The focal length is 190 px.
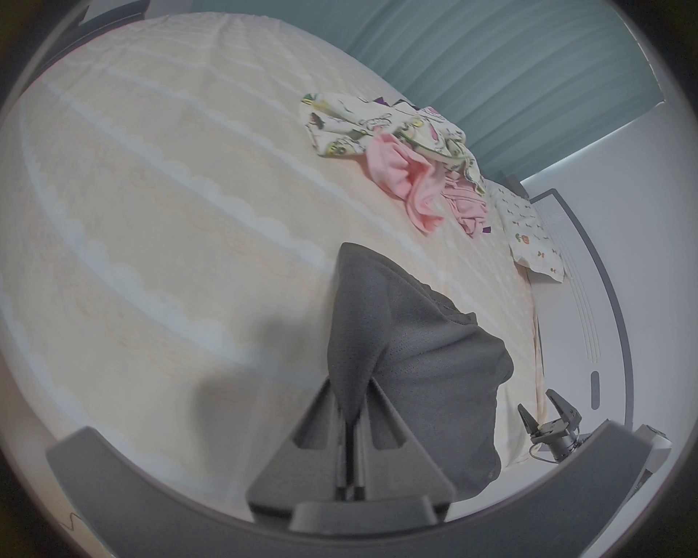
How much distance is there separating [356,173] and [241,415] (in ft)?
0.779

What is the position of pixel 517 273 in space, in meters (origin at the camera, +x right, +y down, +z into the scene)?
(0.768, -0.025, 0.678)

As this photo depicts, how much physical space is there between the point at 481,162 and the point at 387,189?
1647mm

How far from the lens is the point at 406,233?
8.46 inches

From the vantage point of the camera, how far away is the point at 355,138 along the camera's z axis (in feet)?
0.656

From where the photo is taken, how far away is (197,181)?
99 millimetres

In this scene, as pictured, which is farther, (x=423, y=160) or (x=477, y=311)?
(x=477, y=311)

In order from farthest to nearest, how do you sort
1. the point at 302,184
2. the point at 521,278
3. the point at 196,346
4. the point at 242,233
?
the point at 521,278
the point at 302,184
the point at 242,233
the point at 196,346

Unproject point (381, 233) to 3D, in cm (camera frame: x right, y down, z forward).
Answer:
(3.4, -4.6, 18.8)

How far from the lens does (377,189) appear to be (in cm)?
21.1

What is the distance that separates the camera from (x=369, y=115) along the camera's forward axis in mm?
218

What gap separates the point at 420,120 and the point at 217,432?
1.180 feet

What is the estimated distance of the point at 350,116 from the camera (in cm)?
19.9

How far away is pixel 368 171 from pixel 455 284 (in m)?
0.194

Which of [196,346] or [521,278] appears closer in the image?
[196,346]

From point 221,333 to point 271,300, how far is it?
1.35 inches

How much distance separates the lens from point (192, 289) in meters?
0.084

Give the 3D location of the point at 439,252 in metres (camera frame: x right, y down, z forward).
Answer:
(0.129, -0.038, 0.250)

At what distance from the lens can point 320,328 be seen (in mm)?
120

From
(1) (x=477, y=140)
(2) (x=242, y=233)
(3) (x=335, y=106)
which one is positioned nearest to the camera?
(2) (x=242, y=233)

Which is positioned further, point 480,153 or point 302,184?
point 480,153

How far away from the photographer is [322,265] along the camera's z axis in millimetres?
137

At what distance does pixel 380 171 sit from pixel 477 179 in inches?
12.87
